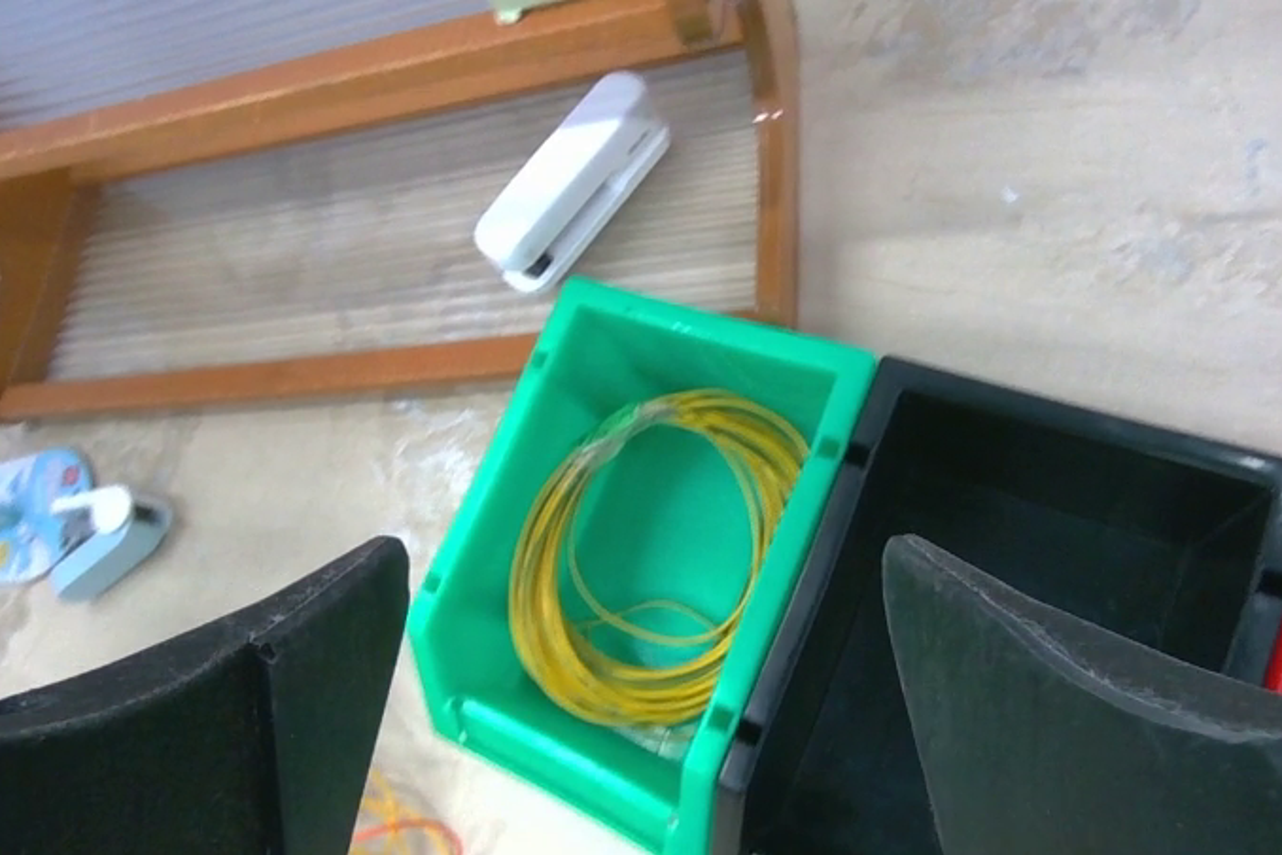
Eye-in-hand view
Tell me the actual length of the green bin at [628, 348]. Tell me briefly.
close to 18.1cm
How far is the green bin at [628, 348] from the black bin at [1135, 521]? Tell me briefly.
19.1cm or so.
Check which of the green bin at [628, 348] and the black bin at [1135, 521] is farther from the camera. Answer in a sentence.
The green bin is further.
